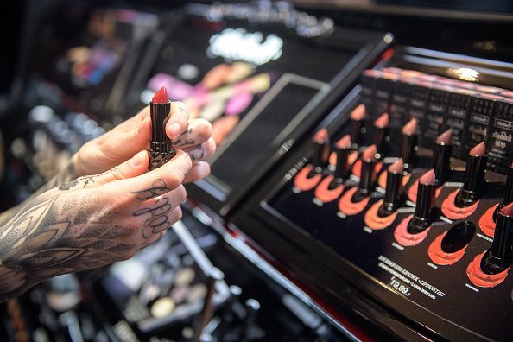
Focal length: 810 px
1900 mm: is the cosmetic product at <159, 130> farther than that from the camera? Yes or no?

No.

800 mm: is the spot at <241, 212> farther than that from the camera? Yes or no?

Yes.

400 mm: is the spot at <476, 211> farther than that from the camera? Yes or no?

Yes.

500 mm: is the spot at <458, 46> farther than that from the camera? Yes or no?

Yes.

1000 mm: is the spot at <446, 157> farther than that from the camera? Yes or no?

No.

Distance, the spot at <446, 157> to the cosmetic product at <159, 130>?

11.8 in.

